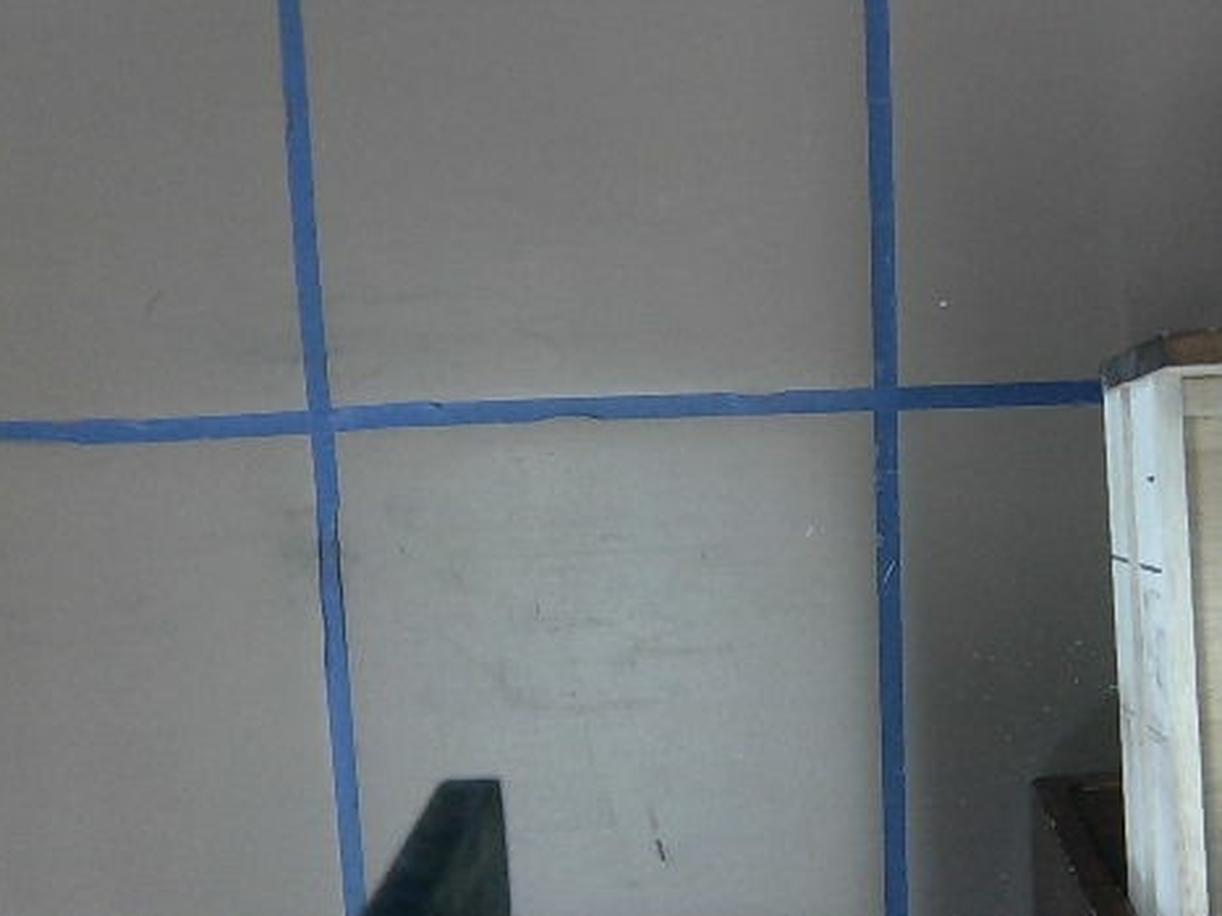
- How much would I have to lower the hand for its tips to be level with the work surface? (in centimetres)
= 35.2
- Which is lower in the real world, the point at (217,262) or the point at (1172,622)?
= point at (217,262)
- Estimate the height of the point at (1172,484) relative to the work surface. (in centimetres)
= 16.0
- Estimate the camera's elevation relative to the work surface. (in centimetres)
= 50.7
